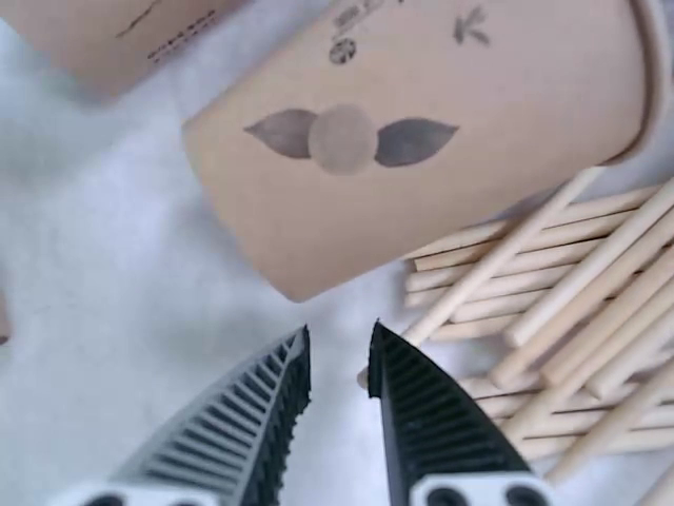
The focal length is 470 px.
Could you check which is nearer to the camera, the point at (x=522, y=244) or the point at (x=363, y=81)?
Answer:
The point at (x=363, y=81)
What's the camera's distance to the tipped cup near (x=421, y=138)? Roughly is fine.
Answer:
About 98 millimeters
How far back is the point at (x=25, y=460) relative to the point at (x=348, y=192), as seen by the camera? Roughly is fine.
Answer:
About 39 millimeters
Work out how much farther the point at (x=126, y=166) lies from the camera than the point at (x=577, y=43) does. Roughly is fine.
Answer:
About 63 millimeters
